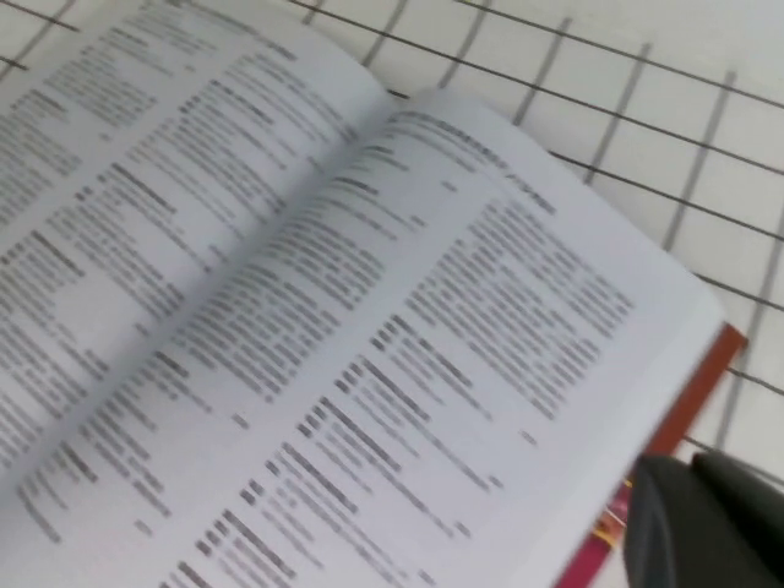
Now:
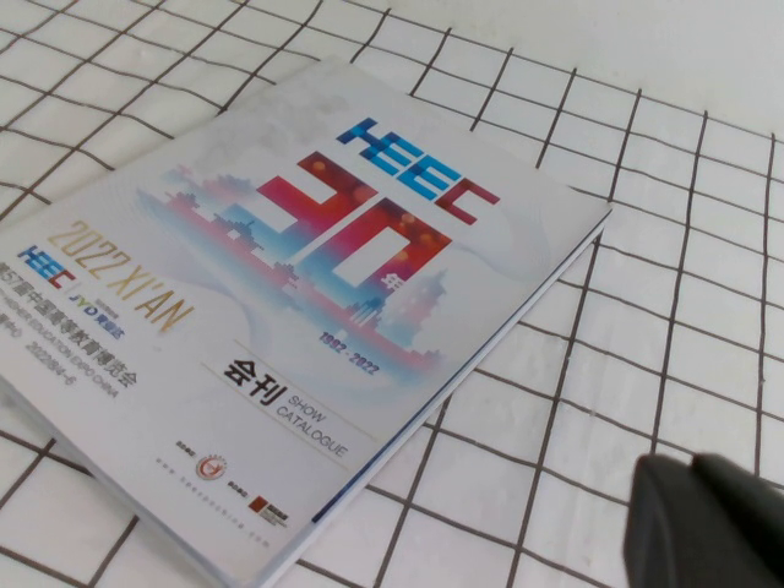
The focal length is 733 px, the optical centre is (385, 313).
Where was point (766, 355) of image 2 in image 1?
out of view
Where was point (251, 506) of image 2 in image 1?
out of view
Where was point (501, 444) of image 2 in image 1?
out of view
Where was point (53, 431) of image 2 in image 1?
out of view
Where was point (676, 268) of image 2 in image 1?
out of view
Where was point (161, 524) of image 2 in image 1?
out of view
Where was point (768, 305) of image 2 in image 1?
out of view
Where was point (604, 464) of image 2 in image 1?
out of view
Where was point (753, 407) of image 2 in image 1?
out of view
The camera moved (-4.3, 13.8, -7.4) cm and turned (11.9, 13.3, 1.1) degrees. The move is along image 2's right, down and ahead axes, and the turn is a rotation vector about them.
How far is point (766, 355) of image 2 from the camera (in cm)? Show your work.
Match in image 1: out of view, so can't triangulate
Estimated depth ≈ 39.6 cm
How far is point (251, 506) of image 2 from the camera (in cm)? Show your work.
Match in image 1: out of view, so can't triangulate
Estimated depth ≈ 29.9 cm
